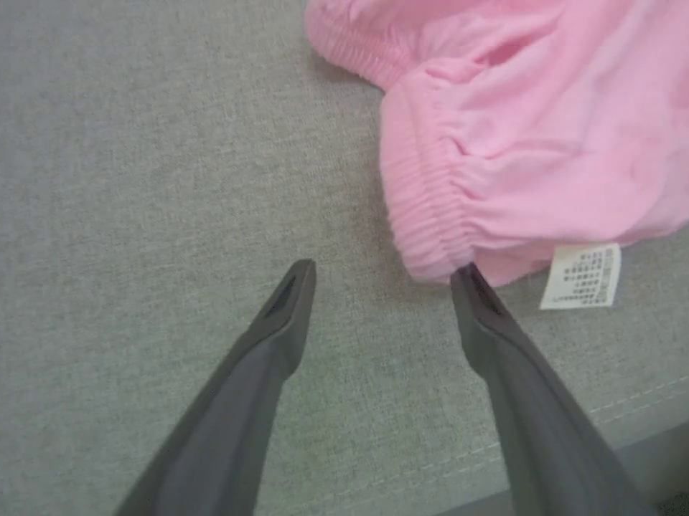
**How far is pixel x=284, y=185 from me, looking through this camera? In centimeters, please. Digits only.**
15

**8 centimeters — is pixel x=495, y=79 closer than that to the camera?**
No.

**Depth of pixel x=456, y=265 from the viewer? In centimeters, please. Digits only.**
10

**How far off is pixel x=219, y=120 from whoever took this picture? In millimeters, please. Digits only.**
157

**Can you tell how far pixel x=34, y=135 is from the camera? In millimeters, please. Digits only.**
159

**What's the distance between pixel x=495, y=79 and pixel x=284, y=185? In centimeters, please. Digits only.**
9

